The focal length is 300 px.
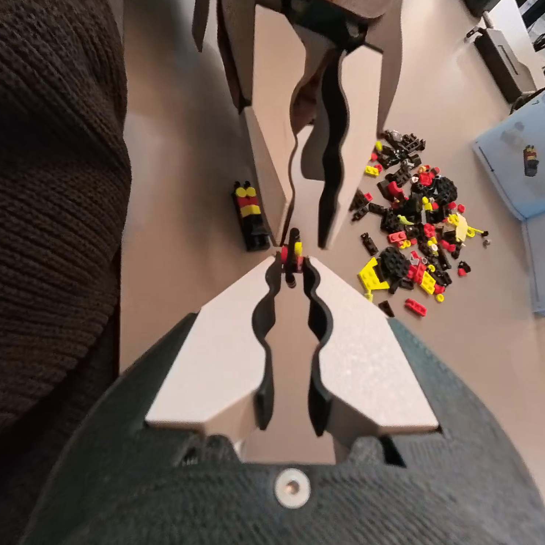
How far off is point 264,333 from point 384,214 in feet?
0.731

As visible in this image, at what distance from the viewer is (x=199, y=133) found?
0.239 meters

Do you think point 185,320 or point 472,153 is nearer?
point 185,320

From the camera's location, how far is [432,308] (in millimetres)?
276

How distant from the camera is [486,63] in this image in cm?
48.8

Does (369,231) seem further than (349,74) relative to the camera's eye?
Yes

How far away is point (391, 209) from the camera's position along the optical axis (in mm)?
289

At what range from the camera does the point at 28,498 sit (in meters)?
0.142

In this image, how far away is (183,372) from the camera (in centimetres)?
7.5

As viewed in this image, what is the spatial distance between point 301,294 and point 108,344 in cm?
13.0

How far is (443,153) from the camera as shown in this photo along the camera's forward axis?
0.362 metres

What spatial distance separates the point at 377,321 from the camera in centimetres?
8.9

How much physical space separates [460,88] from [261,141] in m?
0.459

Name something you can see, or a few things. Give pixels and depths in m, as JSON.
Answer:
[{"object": "thin black axle", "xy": [291, 256], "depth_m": 0.147}]

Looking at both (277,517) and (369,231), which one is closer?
(277,517)

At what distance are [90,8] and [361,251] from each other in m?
0.226

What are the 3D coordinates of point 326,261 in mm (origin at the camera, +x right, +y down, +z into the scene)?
(47, -8, 247)

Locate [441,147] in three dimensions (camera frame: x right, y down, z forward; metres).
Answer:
(0.215, -0.155, 0.364)
